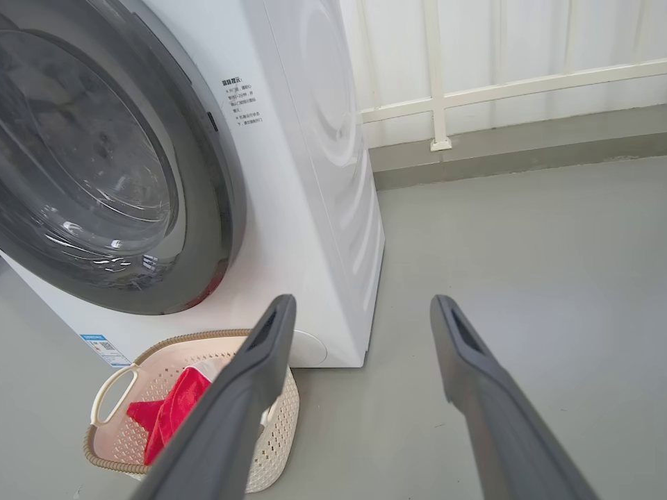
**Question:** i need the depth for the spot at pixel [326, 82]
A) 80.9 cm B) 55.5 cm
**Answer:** B

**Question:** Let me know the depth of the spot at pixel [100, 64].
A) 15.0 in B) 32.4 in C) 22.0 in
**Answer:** A

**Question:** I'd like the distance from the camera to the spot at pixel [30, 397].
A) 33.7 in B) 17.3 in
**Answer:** A

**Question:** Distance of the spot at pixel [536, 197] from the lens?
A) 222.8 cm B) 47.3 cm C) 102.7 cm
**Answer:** C

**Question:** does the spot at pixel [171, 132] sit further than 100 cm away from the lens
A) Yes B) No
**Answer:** B

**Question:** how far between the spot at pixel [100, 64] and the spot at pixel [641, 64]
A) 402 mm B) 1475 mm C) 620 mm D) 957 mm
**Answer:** B

